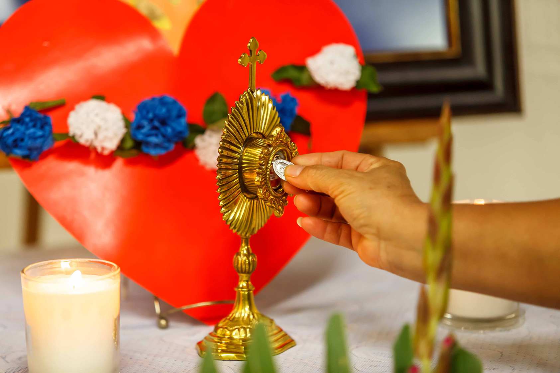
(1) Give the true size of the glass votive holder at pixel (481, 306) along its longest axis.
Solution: Roughly 126 mm.
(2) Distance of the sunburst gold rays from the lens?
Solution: It's about 657 mm away.
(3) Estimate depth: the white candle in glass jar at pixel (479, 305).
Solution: It's roughly 743 mm from the lens.
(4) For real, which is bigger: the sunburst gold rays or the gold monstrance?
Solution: Probably the gold monstrance.
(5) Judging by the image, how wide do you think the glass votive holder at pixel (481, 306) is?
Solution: 71 mm, roughly.
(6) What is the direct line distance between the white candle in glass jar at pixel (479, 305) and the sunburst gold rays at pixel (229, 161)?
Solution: Best guess: 283 mm.
